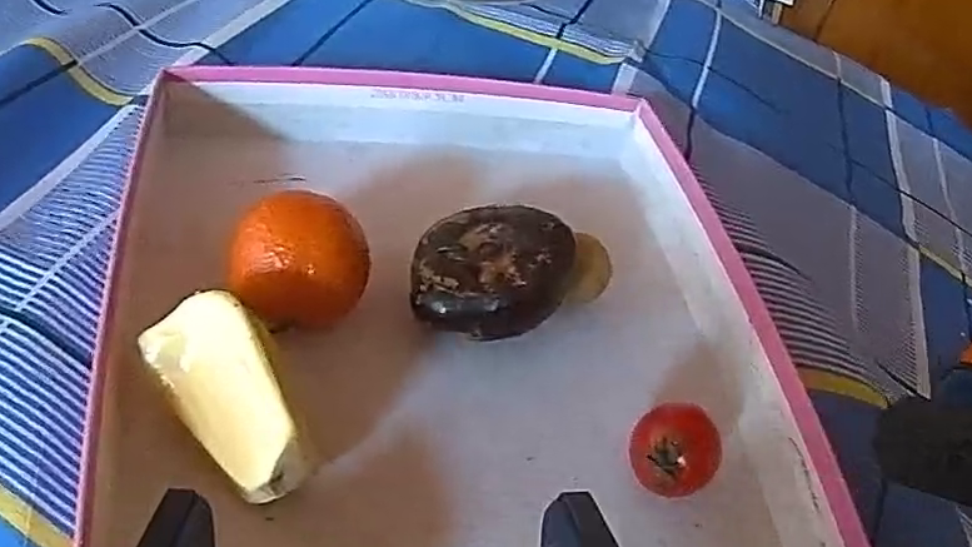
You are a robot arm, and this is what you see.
Grasp planning: width of the dark slice at pixel (488, 270)? Tell me briefly. Answer: Just about 4.7 cm.
Looking at this photo, what's the depth of the tomato at pixel (676, 446)? Tell me briefly. Answer: 18.5 cm or so.
How far is the tomato at pixel (676, 446) from the dark slice at pixel (488, 270)? Tell me briefly. Answer: Approximately 7.0 cm.
So how far away from us is the dark slice at pixel (488, 270) in this picture? Tell me briefly. Answer: 21.1 cm, roughly.
